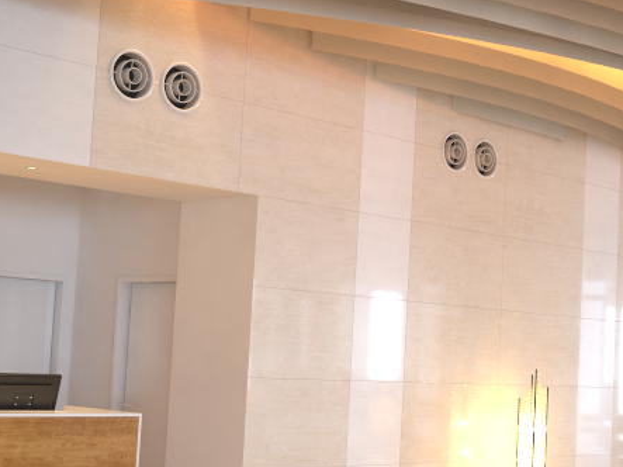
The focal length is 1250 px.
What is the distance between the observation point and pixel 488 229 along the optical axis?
1075 cm

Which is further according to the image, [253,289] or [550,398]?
[550,398]

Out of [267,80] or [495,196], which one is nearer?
[267,80]

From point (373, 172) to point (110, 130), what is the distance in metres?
2.41

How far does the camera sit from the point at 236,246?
29.9ft

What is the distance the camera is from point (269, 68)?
29.9 ft

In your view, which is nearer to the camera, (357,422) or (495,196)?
(357,422)

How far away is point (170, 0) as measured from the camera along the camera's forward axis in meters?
8.53

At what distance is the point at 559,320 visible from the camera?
11.4m

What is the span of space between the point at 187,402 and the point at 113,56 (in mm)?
2673

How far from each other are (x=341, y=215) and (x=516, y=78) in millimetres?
2066

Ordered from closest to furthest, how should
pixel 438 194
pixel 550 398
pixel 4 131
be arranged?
pixel 4 131, pixel 438 194, pixel 550 398

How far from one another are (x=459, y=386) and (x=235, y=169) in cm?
293

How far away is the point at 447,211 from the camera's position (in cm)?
1040

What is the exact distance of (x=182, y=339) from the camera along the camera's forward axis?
9.47 metres

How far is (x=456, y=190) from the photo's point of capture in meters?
10.5

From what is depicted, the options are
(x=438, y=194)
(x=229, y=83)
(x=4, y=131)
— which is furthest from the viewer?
(x=438, y=194)

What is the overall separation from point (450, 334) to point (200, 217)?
94.1 inches

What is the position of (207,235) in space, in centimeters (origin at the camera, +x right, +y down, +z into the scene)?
(-77, 2, 938)

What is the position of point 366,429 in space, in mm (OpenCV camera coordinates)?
(427, 1522, 9652)

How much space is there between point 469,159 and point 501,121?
0.53 m

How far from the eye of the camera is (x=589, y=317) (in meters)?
11.8

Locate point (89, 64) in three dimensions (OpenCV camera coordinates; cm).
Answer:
(-140, -107, 809)
